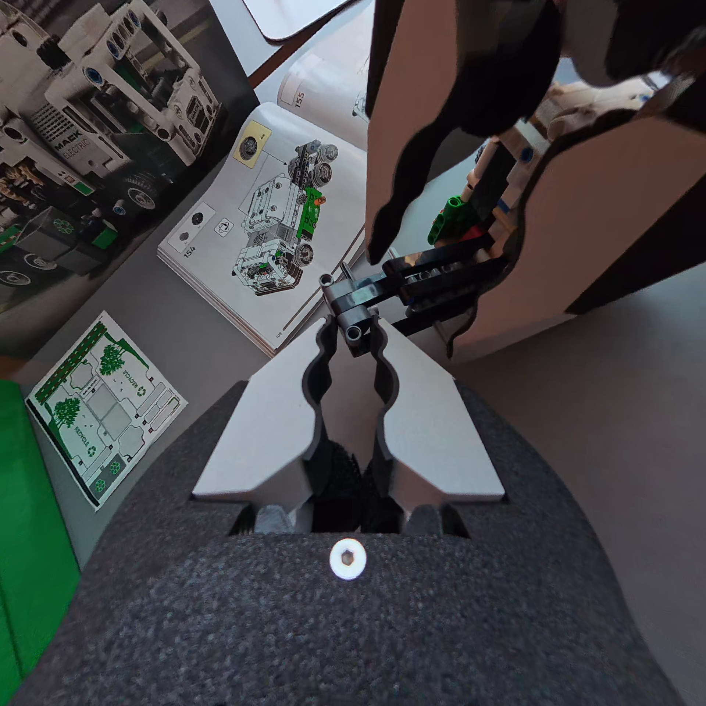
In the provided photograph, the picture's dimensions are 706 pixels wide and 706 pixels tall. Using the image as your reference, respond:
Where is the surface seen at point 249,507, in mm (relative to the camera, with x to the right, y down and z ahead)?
(-22, 32, 62)

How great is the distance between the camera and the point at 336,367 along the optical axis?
9.24 inches

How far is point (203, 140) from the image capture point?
0.285 metres

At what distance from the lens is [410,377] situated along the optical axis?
9.7 cm

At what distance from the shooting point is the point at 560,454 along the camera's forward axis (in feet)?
0.625

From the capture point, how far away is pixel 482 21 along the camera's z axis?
0.069 metres

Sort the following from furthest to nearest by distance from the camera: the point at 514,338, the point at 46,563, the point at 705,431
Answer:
the point at 46,563 → the point at 705,431 → the point at 514,338

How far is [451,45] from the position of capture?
7.1cm

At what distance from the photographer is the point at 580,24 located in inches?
2.80

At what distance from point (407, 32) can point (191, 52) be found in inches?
10.50

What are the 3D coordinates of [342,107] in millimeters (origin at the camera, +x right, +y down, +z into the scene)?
(-9, -221, 268)

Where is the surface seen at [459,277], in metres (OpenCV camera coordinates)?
(0.054, -0.039, 0.151)

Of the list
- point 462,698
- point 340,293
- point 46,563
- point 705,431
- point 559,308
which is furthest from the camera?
point 46,563

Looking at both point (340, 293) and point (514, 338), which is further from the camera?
point (340, 293)

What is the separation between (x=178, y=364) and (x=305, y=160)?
0.698ft

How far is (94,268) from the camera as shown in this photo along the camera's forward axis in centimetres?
29.0

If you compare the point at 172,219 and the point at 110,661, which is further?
the point at 172,219

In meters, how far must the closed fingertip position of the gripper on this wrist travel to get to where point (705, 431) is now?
0.221

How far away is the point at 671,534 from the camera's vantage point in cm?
17.0

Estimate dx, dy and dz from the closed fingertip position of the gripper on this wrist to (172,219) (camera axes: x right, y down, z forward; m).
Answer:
(-0.186, -0.123, 0.153)

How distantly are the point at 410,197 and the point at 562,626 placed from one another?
0.124 meters

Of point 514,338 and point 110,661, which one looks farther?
point 514,338

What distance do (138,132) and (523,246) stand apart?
32.0 cm

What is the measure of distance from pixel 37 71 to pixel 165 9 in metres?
0.097

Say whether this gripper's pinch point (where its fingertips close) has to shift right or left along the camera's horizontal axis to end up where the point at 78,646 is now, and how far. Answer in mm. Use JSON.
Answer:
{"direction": "left", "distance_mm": 40}

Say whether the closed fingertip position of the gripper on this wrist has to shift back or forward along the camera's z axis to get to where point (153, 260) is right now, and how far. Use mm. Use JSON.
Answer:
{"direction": "forward", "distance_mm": 146}

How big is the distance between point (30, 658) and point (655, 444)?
41.2 centimetres
